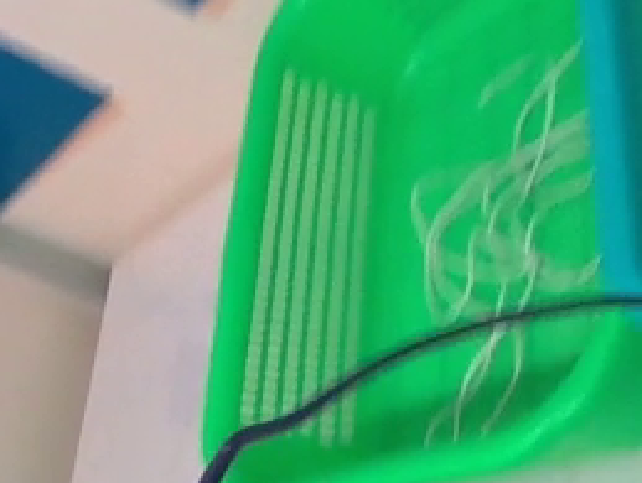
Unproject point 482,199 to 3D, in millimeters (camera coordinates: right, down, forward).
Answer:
(87, -23, 565)

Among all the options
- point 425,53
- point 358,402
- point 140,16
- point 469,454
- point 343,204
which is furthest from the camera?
point 140,16

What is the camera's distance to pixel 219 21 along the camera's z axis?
28.24 inches

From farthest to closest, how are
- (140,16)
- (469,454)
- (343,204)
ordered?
1. (140,16)
2. (343,204)
3. (469,454)

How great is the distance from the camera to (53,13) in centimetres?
71.5

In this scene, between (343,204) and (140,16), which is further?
(140,16)

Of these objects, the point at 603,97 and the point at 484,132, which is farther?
the point at 484,132

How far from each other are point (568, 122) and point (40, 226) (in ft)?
1.993

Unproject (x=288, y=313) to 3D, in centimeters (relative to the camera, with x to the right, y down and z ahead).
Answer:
(-2.0, 4.2, 57.1)

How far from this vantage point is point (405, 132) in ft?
2.146

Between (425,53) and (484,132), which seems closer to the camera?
(484,132)

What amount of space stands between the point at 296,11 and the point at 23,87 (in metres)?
0.269

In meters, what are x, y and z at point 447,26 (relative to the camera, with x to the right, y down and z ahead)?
(0.078, -0.137, 0.653)

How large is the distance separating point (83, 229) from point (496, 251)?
1.807 ft

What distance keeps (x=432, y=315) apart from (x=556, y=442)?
0.214 meters

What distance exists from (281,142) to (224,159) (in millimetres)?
242

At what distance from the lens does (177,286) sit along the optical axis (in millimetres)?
858

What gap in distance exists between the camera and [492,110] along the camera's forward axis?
0.593 m

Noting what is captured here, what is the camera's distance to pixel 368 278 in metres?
0.605

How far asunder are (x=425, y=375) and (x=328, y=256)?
0.326 feet

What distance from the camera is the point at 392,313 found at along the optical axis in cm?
58.8

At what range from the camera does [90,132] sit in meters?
0.837

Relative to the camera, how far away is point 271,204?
59.8 cm
